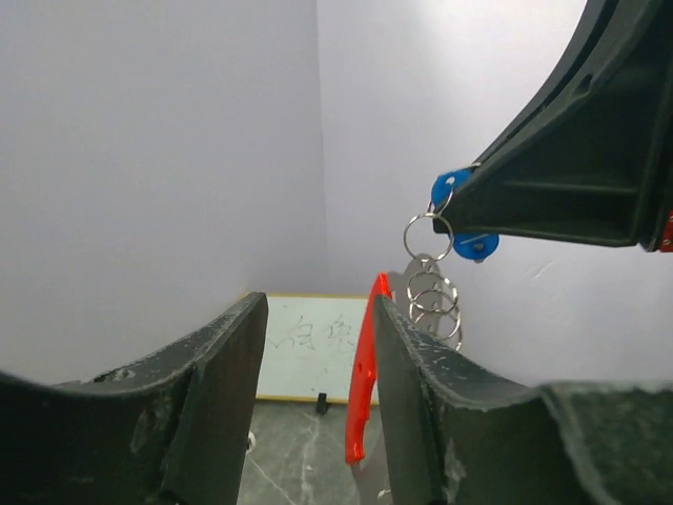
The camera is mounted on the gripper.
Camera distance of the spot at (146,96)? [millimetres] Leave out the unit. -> 595
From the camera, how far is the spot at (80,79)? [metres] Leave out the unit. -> 0.52
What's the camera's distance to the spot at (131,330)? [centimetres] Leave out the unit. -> 63
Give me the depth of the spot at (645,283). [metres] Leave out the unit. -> 0.62
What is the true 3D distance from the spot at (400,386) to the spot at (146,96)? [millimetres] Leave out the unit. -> 635
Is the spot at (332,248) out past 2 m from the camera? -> No
